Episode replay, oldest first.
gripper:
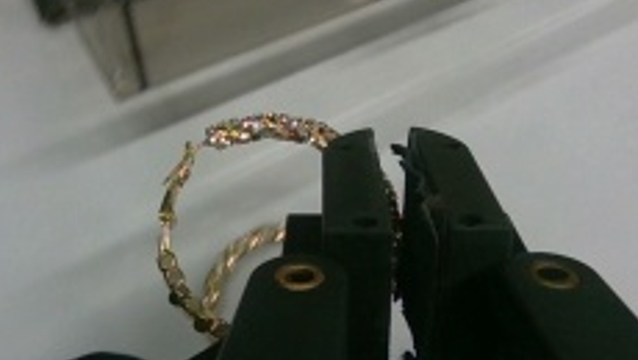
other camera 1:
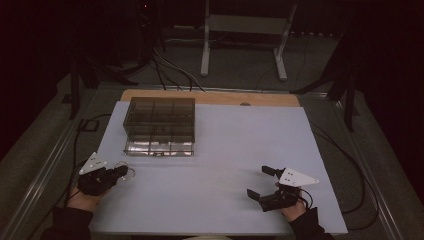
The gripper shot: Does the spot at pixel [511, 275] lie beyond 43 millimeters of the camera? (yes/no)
Yes

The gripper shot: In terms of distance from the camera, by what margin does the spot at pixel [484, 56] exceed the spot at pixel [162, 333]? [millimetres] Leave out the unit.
58

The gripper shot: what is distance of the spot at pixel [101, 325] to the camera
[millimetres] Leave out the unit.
153

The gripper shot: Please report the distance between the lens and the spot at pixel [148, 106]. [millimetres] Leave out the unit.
190

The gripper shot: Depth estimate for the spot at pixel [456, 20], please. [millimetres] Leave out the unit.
220

